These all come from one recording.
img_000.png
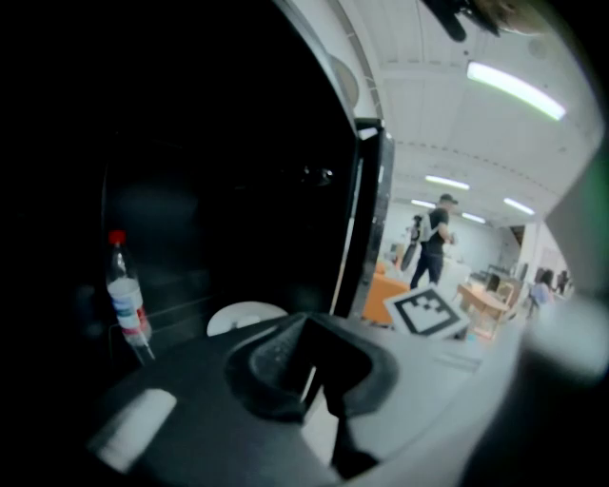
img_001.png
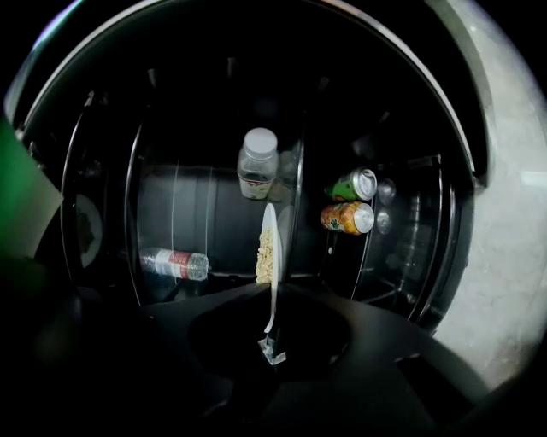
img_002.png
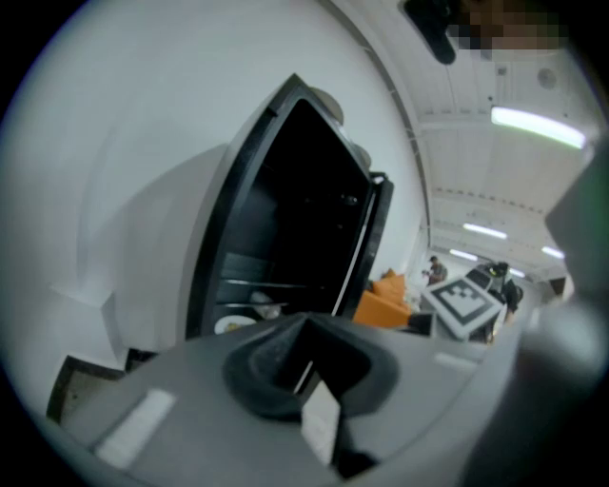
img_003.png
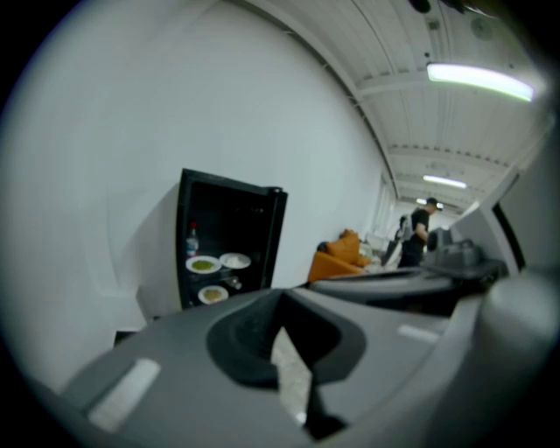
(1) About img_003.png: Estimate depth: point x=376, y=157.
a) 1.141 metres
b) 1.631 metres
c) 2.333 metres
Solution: c
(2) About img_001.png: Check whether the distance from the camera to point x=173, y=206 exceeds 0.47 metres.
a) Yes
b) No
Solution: b
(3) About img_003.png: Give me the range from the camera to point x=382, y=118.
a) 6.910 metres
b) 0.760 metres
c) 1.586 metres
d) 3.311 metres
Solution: c
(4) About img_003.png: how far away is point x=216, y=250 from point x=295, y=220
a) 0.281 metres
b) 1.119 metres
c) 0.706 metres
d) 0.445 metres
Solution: c
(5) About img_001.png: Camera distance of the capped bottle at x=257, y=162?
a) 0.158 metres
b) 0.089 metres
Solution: a
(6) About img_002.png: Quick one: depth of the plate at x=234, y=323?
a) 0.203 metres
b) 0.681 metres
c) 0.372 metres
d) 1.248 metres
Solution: c
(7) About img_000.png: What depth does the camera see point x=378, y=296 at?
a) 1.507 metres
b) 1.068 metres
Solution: b
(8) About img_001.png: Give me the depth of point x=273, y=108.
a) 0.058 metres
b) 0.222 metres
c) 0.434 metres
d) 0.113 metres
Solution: d
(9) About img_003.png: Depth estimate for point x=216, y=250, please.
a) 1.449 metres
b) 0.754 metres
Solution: b
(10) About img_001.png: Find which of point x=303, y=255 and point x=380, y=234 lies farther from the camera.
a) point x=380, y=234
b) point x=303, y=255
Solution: b
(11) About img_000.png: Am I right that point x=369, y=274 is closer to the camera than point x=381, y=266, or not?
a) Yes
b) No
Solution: a
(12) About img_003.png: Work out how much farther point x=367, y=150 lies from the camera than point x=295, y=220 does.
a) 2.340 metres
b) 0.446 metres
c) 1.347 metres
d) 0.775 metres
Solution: d
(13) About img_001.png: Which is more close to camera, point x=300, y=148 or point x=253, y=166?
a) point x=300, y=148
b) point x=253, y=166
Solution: a
